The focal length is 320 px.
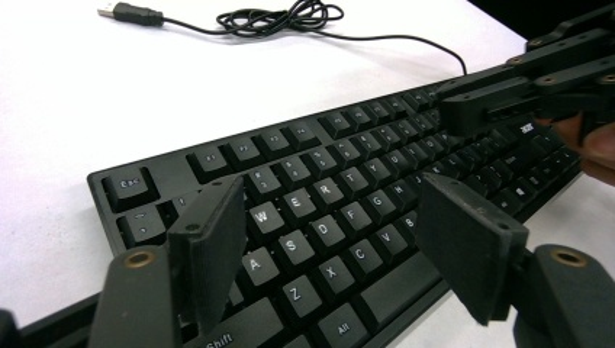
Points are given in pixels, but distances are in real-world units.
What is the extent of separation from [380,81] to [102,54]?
223mm

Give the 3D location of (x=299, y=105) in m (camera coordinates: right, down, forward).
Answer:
(-0.006, -0.053, 0.239)

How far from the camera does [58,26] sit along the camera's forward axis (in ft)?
0.72

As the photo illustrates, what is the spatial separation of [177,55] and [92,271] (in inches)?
6.61

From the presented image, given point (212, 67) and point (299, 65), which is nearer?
point (212, 67)

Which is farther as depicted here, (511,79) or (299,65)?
(299,65)

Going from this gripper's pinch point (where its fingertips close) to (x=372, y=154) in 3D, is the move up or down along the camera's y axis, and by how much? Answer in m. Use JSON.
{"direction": "up", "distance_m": 0.020}

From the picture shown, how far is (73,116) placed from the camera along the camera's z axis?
0.18 metres

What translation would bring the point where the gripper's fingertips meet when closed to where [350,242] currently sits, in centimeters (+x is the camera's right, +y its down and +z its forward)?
(1.2, 2.7, 4.3)

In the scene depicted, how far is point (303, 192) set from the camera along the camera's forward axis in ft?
0.53

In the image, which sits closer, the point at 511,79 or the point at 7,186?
the point at 7,186

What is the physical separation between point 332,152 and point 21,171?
158mm

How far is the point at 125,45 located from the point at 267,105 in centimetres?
11.2

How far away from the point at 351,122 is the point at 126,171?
5.28 inches

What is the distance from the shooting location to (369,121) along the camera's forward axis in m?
0.21

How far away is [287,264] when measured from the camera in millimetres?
137

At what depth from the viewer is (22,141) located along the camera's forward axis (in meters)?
0.16

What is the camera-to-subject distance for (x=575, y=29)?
0.612 feet

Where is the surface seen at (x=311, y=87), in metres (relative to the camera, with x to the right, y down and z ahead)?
(0.003, -0.071, 0.258)

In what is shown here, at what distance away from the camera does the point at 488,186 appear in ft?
0.68

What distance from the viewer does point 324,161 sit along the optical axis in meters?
0.18

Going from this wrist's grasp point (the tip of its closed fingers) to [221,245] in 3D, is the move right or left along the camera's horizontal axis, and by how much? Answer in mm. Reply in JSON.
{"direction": "left", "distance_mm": 31}

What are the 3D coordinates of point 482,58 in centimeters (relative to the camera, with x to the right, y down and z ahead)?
(21.8, -14.4, 38.9)

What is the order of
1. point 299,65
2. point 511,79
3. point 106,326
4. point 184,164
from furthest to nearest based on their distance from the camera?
point 299,65 > point 511,79 > point 184,164 > point 106,326

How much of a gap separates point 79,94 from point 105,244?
10.4 centimetres

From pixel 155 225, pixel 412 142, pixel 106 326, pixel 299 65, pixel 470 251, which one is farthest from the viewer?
pixel 299 65

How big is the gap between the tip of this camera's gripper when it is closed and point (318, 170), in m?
0.06
